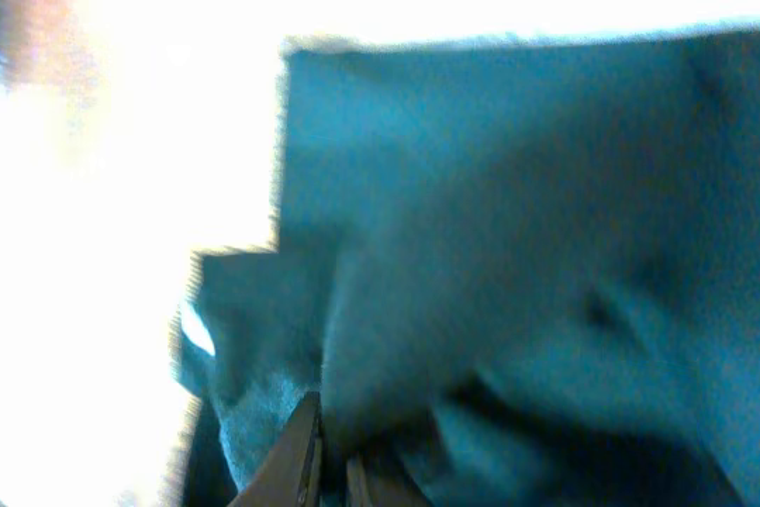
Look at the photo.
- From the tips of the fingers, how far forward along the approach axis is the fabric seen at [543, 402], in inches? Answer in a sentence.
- The remaining forward travel before the fingers are even with the fabric seen at [543, 402] is 2.7 in.
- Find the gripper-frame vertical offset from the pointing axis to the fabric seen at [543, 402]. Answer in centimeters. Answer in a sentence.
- In the end effector's frame, the vertical correction needed to align with the fabric seen at [543, 402] is 5.9 cm down.
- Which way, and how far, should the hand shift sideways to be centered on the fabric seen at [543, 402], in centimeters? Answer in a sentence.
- Seen from the wrist camera, the fabric seen at [543, 402] is offset from the fingertips by 8.4 cm right.
